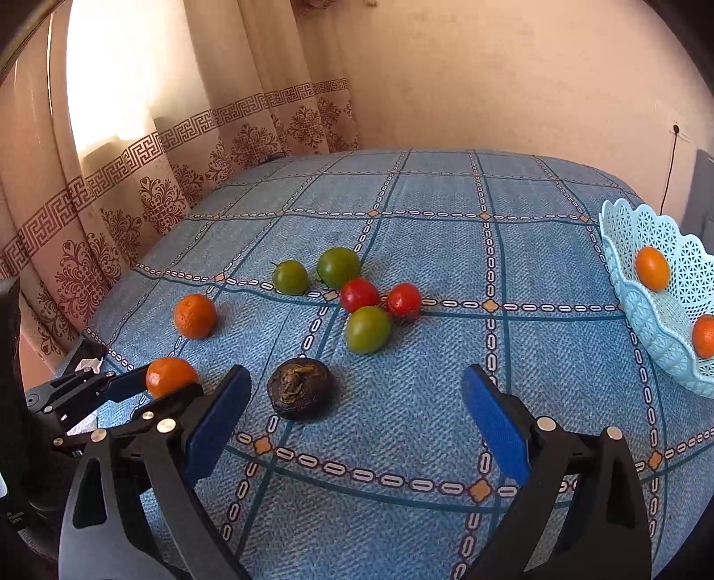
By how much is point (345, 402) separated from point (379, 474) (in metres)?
0.049

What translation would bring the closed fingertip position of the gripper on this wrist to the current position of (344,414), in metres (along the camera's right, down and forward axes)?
(-0.007, 0.035, 0.021)

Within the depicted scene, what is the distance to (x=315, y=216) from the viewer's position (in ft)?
1.048

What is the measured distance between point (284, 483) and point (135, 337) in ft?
0.752

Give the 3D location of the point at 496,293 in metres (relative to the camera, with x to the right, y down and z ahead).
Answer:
(0.109, 0.001, 0.192)

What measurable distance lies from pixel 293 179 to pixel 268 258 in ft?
0.712

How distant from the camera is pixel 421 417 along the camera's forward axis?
14.1cm

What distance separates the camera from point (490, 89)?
718 millimetres

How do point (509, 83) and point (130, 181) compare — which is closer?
point (130, 181)

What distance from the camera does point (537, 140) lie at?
76.8 cm

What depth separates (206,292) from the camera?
24.7 cm

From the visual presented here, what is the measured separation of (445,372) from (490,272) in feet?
0.327

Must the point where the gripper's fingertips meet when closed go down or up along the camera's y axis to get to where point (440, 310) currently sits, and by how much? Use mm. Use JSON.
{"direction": "up", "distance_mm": 24}

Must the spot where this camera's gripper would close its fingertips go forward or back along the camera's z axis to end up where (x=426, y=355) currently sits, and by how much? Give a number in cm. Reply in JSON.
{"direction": "forward", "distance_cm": 3.9}

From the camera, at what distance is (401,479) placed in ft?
0.382

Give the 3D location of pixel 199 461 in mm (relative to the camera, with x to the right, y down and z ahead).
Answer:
(-47, 52, 62)

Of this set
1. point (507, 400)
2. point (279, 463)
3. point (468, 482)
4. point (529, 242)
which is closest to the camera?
point (507, 400)

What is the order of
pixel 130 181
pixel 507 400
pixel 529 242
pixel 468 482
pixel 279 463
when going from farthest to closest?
pixel 130 181 → pixel 529 242 → pixel 279 463 → pixel 468 482 → pixel 507 400

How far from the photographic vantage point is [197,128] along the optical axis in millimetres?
427

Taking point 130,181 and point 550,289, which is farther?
point 130,181

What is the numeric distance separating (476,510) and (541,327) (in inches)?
5.04

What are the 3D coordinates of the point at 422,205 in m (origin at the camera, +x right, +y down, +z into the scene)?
(0.078, -0.099, 0.295)

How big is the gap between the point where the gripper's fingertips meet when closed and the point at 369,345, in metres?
0.040

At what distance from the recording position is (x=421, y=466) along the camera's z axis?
0.392 feet

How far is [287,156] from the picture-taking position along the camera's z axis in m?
0.589

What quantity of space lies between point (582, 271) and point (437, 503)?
0.219m
